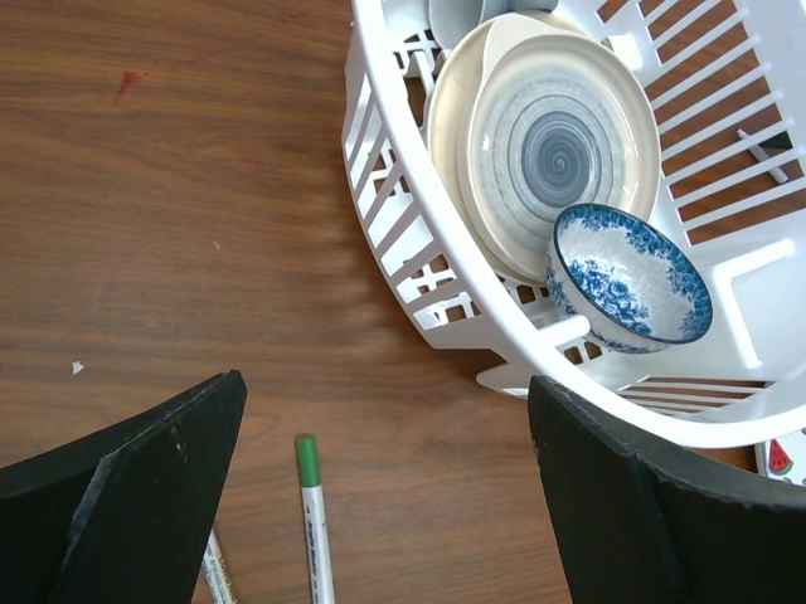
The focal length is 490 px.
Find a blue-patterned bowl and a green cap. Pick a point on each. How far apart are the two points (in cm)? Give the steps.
Blue-patterned bowl: pixel (617, 273), depth ≈ 37.4 cm
Green cap: pixel (306, 446), depth ≈ 31.4 cm
Gap across the image ≈ 25.2 cm
Depth gap = 37.4 - 31.4 = 6.0 cm
Total distance = √(gap across the image² + depth gap²) = √(25.2² + 6.0²) = 25.9 cm
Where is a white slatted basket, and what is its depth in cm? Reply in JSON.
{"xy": [728, 389], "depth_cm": 30.9}
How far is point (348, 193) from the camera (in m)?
0.363
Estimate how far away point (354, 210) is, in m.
0.362
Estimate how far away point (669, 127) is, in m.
0.424
